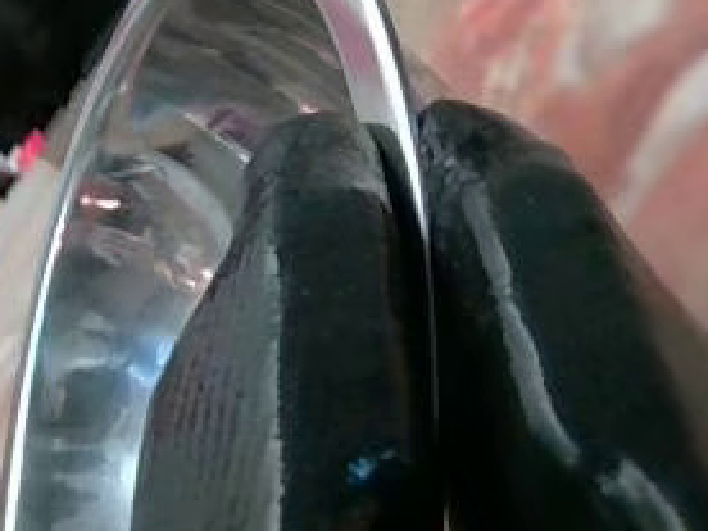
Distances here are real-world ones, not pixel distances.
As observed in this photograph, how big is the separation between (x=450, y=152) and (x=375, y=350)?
0.02m

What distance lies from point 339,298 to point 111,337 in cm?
15.0

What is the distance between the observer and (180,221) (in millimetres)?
194

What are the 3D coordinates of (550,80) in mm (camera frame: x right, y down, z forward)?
(48, -45, 253)

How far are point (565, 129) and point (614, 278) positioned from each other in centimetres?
16.8

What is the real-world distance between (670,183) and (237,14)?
0.09 meters

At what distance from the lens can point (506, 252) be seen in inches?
2.75

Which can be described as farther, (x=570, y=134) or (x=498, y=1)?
(x=498, y=1)

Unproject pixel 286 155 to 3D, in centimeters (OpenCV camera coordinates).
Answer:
(-0.5, -0.9, 8.3)

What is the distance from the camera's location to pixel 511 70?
27.5 cm

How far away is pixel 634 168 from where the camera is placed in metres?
0.20

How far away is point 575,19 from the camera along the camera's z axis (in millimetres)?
262

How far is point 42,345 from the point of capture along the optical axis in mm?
209

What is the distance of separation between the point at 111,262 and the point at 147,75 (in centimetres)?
4.3

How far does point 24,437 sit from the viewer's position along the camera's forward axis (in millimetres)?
210

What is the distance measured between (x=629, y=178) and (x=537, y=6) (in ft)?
0.34

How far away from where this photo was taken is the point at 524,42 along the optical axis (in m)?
0.28

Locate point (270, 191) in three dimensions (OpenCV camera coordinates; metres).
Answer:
(-0.006, -0.005, 0.077)

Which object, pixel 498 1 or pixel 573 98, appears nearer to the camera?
pixel 573 98

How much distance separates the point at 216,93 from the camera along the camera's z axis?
172 mm
